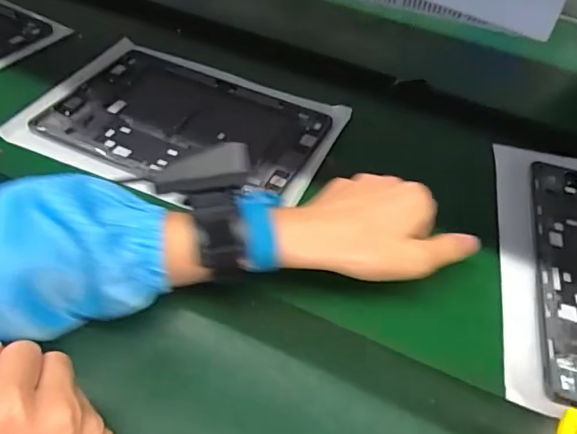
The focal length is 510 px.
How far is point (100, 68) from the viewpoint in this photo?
1.866 feet

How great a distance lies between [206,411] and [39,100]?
363 millimetres

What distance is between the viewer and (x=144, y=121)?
1.680 feet

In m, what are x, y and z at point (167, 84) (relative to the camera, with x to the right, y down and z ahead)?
(-0.132, -0.144, 0.558)

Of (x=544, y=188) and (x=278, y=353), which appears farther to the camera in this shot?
(x=544, y=188)

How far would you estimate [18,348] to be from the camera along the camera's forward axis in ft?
0.876

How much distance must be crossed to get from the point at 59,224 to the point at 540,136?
0.480 metres

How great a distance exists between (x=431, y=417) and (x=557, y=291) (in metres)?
0.165

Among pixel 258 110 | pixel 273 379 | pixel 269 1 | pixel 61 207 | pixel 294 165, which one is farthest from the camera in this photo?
pixel 269 1

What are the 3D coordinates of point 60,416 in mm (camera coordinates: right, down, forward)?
(-106, 92, 238)

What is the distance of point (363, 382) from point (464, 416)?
0.067 meters

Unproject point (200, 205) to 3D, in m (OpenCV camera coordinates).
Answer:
(-0.061, -0.008, 0.354)

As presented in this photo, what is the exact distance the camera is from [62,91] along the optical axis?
530mm

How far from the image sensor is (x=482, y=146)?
21.98 inches

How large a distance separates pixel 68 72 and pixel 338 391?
0.451 meters

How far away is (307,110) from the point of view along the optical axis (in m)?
0.545

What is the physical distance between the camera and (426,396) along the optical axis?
13.30 inches

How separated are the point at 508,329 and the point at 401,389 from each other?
0.105 metres

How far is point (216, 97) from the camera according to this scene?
0.549m

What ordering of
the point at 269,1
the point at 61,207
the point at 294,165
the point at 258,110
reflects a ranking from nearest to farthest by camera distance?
the point at 61,207, the point at 294,165, the point at 258,110, the point at 269,1

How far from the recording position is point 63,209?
0.303 m

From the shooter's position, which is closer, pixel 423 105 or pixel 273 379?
pixel 273 379

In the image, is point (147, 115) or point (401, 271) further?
point (147, 115)
